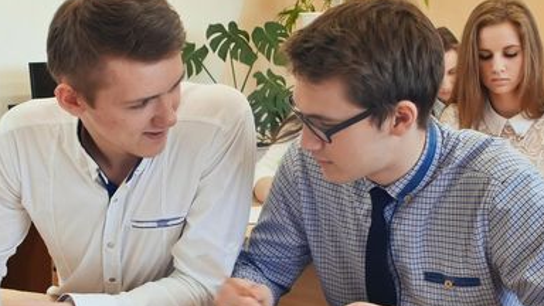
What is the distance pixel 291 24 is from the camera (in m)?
6.42

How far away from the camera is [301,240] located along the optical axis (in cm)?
186

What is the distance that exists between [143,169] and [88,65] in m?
0.26

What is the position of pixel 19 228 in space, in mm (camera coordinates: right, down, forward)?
(-522, 156, 1973)

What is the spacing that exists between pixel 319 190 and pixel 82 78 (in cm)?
48

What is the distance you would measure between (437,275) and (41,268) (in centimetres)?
265

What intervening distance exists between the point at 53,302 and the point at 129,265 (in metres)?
0.25

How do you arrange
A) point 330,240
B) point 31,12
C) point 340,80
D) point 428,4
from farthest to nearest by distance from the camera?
point 428,4 → point 31,12 → point 330,240 → point 340,80

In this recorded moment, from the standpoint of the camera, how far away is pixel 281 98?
18.2 feet

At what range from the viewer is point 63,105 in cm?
177

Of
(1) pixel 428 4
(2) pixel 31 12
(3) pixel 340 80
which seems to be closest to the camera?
(3) pixel 340 80

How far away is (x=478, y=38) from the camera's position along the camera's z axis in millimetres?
3368

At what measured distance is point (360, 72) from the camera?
153cm

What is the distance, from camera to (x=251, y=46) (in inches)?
250

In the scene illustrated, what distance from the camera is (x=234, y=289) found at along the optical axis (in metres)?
1.66

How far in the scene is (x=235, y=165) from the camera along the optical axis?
73.6 inches

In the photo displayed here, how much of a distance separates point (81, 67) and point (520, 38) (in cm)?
203

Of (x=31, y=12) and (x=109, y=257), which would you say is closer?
(x=109, y=257)

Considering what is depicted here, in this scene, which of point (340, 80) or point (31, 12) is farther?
point (31, 12)

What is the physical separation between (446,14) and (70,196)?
5497 millimetres

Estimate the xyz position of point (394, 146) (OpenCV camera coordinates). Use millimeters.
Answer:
(205, -11, 1590)

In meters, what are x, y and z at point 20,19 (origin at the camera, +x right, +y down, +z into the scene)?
(-1.23, -0.66, 4.70)
